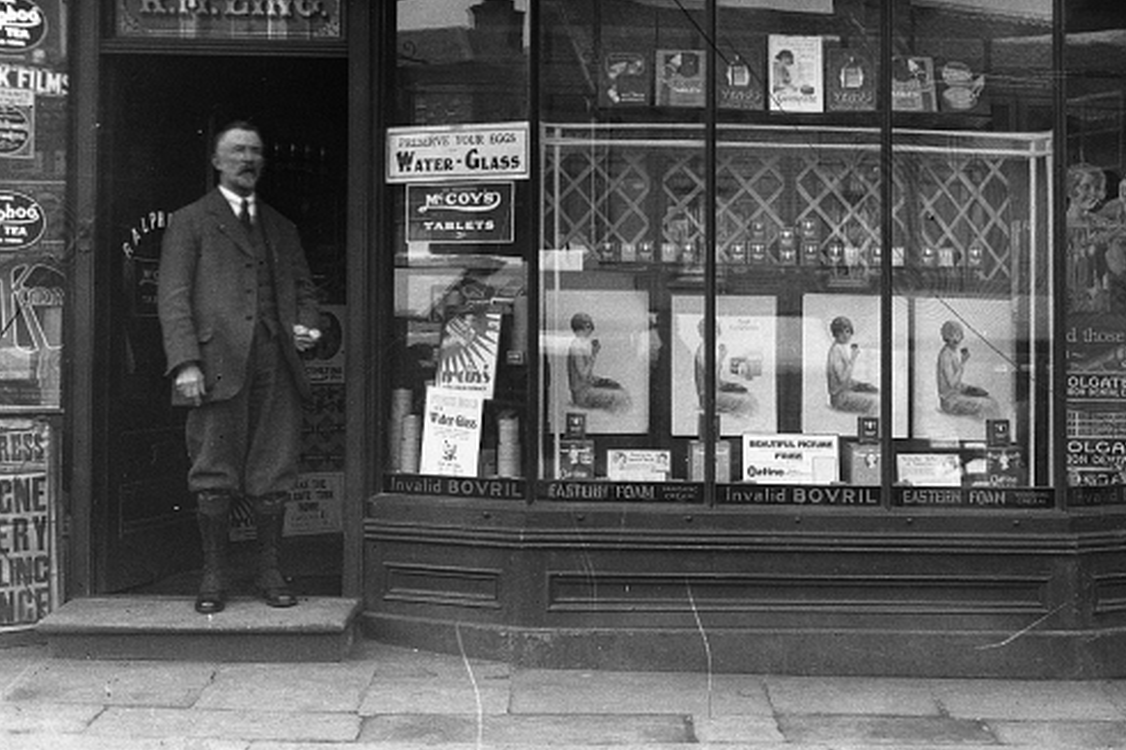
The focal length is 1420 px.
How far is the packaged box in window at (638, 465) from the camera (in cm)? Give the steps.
Edge pixels: (606, 464), (671, 466)
Real size ≈ 33.5 cm
Size in the image = √((671 - 606)² + (466 - 464)²) = 65 px
Distance from the camera = focal length · real size / size in the image = 1420 · 33.5 / 65 = 731.8 cm
